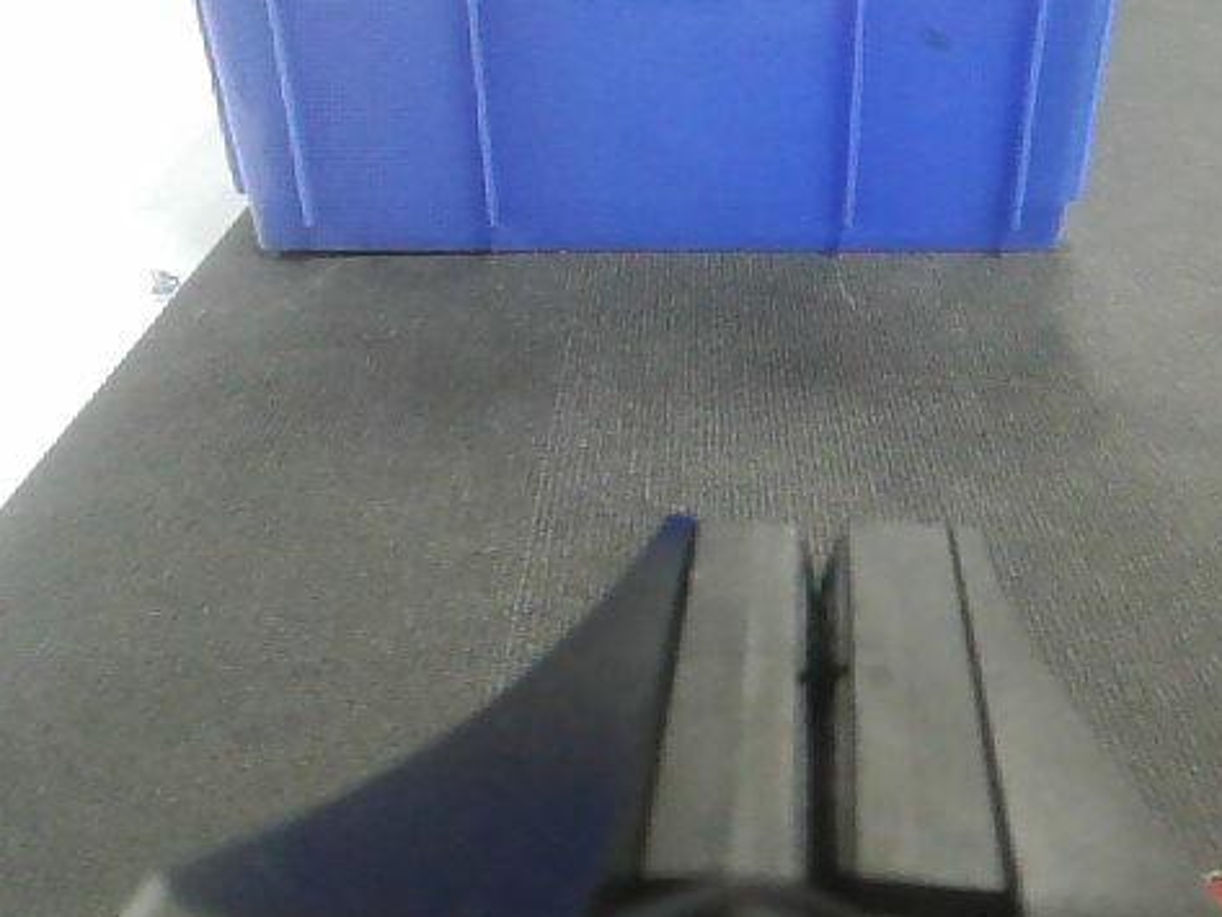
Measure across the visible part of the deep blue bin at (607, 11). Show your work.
Actual size ≈ 32.3 cm
Edges: (202, 11), (1109, 11)
Size in the image = 1109 - 202 = 907 px
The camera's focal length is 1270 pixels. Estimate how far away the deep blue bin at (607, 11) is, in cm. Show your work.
Distance = focal length * actual size / size in the image = 1270 * 32.3 / 907 = 45.2 cm
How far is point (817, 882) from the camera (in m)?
0.075
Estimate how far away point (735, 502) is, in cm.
35.2
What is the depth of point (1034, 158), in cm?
49.3
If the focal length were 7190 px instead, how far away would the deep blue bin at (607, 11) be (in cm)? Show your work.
Distance = focal length * actual size / size in the image = 7190 * 32.3 / 907 = 256.0 cm
